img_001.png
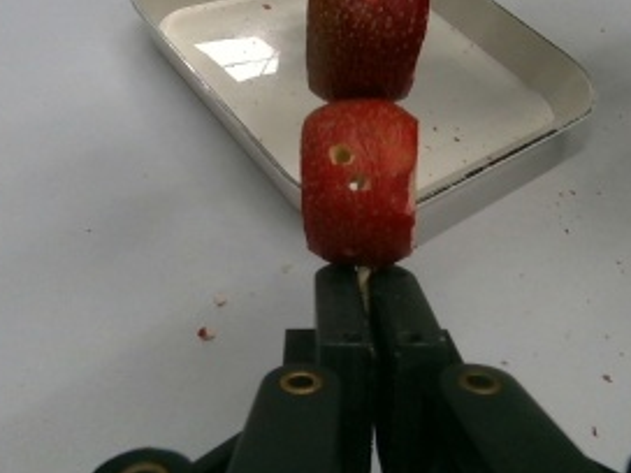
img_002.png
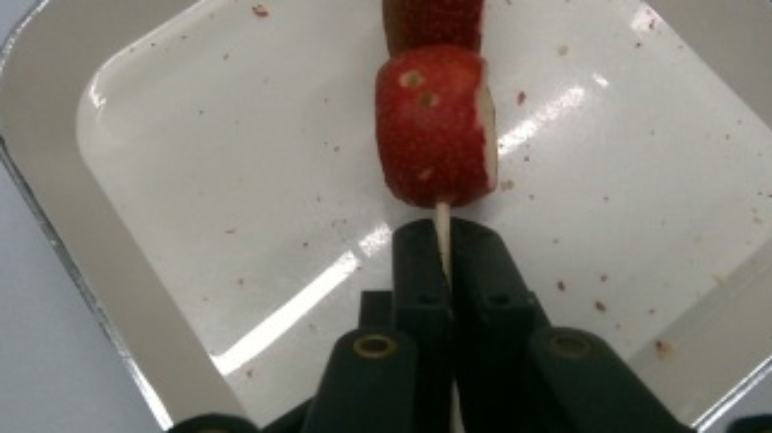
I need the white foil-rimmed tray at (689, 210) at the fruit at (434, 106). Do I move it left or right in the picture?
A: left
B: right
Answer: A
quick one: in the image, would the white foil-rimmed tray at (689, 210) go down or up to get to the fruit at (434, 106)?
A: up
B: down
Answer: A
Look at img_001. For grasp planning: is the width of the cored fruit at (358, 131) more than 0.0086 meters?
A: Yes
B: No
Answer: A
